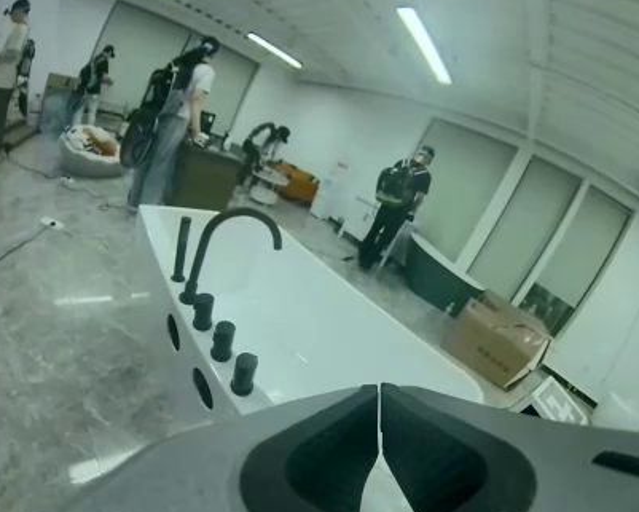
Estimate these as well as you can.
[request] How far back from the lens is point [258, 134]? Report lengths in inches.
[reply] Maybe 151.5 inches.
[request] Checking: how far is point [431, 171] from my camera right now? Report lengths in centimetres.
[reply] Depth: 344.7 centimetres.
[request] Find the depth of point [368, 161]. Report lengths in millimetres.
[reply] Somewhere near 4078 millimetres.
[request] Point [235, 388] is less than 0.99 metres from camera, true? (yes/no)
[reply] Yes
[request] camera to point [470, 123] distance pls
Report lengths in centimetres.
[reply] 297.2 centimetres.
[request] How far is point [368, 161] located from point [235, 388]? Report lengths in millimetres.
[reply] Approximately 4246 millimetres.
